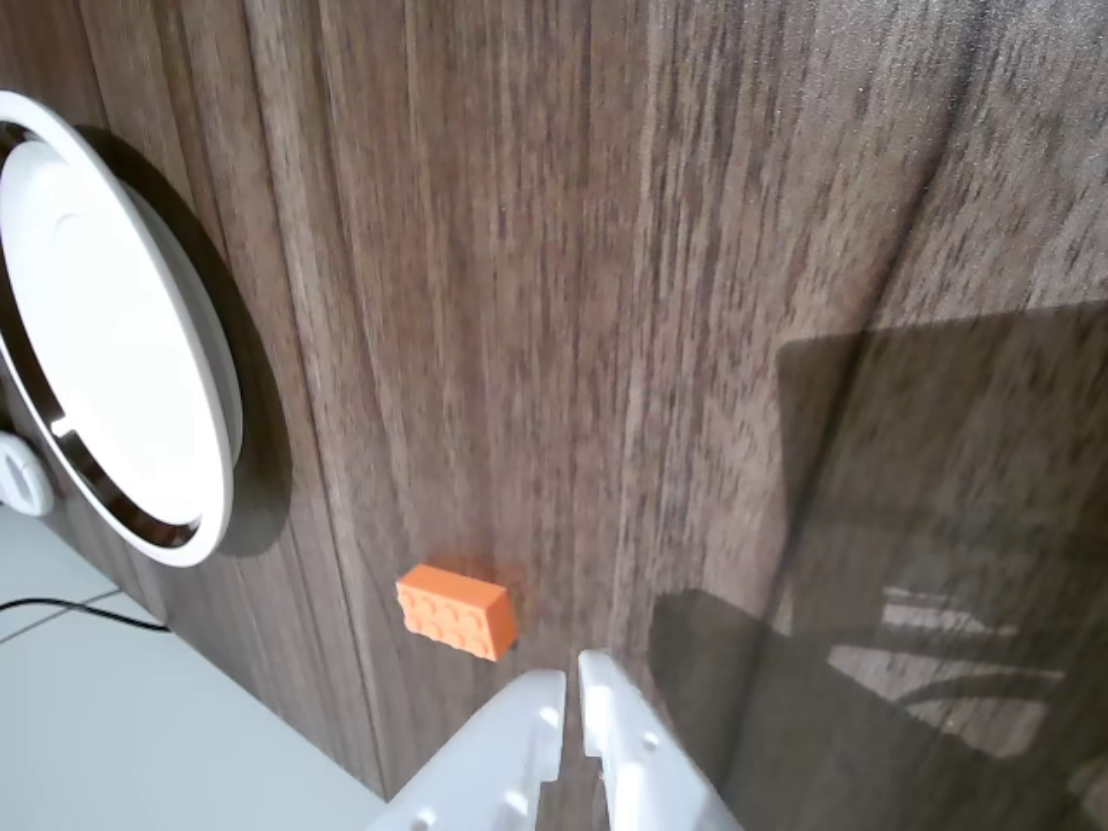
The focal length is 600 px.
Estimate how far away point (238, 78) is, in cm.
15.3
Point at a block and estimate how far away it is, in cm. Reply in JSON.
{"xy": [463, 613], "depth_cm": 16.9}
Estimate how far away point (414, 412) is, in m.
0.164
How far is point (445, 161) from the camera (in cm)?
12.5
